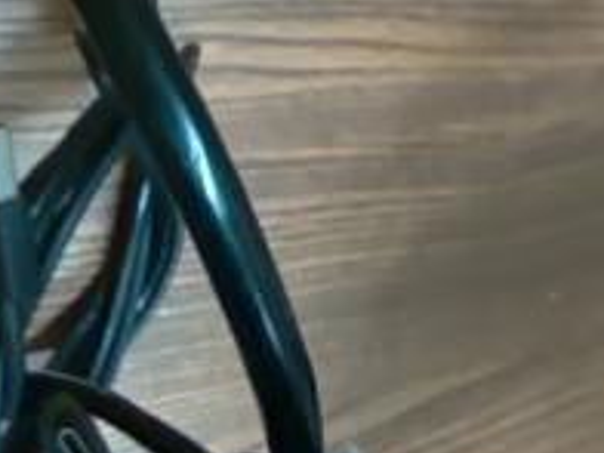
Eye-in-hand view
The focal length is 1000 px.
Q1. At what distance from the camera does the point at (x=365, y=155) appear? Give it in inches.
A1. Roughly 13.2 inches

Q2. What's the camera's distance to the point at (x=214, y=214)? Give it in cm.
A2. Roughly 8.8 centimeters

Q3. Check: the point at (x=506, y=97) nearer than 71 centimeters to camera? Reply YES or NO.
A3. YES

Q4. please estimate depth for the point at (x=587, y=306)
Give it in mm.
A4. Roughly 402 millimeters

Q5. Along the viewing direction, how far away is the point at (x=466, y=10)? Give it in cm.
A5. Roughly 33.8 centimeters

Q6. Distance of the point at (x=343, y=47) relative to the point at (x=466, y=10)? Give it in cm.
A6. Roughly 4.9 centimeters

